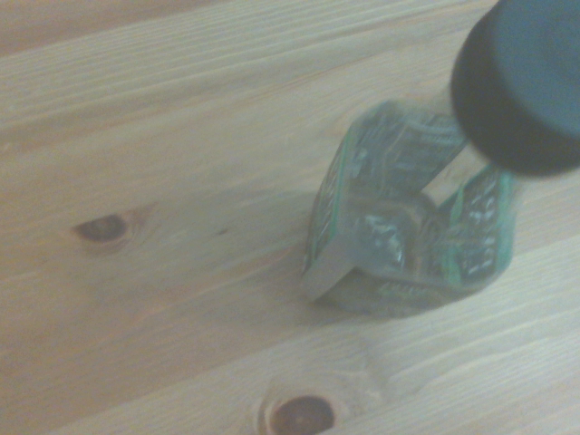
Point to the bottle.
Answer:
[412, 227]

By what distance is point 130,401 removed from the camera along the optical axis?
0.888 feet

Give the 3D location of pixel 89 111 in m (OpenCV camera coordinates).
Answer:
(-0.110, -0.062, 0.307)

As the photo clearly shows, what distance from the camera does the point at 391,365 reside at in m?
0.29

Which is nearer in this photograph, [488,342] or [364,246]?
[364,246]

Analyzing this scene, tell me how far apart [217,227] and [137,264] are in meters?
0.05

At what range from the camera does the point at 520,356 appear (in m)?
0.30

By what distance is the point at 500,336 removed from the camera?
298 mm

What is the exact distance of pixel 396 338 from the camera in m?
0.29

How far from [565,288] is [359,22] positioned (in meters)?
0.20

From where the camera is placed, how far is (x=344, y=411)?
0.916 feet

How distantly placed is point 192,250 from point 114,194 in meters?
0.05

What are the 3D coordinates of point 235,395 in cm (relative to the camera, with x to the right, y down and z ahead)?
(-2.6, 8.6, 27.6)

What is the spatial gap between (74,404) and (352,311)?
0.14 meters

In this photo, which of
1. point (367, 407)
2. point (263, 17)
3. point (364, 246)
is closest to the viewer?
point (364, 246)

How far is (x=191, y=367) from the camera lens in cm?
27.7

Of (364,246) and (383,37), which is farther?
(383,37)

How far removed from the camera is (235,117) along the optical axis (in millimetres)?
315
